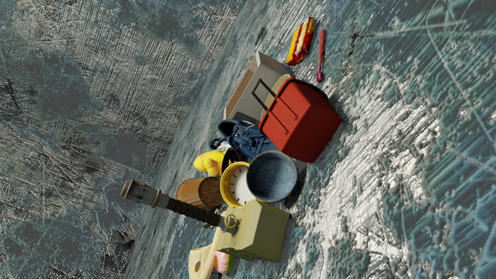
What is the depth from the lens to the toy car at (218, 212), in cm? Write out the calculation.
Edge pixels: (223, 205), (204, 229)
Actual span across the line of sight ≈ 9.3 cm
Span in pixels = √((223 − 204)² + (229 − 205)²) = 31 px
Focal length ≈ 360 px
Depth = focal length × actual span ÷ span in pixels = 360 × 9.3 ÷ 31 = 108.0 cm
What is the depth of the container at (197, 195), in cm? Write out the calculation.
Edge pixels: (176, 198), (222, 198)
Actual span across the line of sight ≈ 15.9 cm
Span in pixels = 222 − 176 = 46 px
Depth = focal length × actual span ÷ span in pixels = 360 × 15.9 ÷ 46 = 124.4 cm
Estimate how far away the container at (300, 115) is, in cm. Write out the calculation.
Edge pixels: (320, 90), (281, 151)
Actual span across the line of sight ≈ 15.8 cm
Span in pixels = √((320 − 281)² + (151 − 90)²) = 72 px
Depth = focal length × actual span ÷ span in pixels = 360 × 15.8 ÷ 72 = 79.0 cm
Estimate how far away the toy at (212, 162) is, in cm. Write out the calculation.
Edge pixels: (193, 163), (222, 163)
Actual span across the line of sight ≈ 10.7 cm
Span in pixels = 222 − 193 = 29 px
Depth = focal length × actual span ÷ span in pixels = 360 × 10.7 ÷ 29 = 132.8 cm
